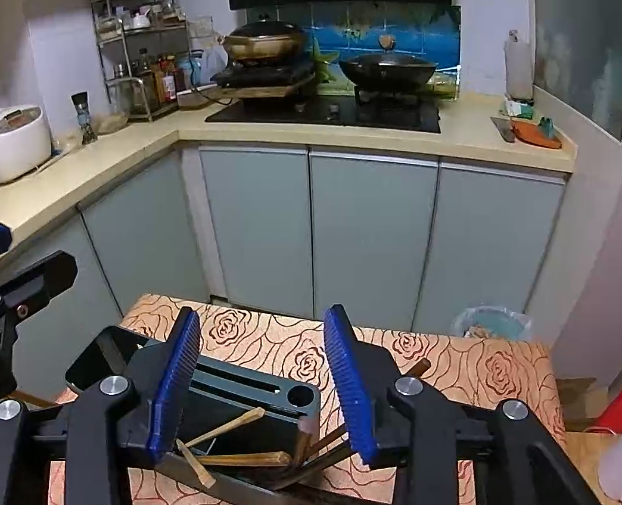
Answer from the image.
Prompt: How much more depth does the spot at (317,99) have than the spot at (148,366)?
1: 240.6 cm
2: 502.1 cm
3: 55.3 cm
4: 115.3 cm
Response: 4

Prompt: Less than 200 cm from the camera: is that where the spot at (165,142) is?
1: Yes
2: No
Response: 1

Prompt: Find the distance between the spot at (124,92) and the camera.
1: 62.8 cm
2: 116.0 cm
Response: 2

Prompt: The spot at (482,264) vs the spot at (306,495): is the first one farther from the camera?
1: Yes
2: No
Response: 1

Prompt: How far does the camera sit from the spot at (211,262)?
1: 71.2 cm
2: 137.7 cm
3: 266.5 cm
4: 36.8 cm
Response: 2

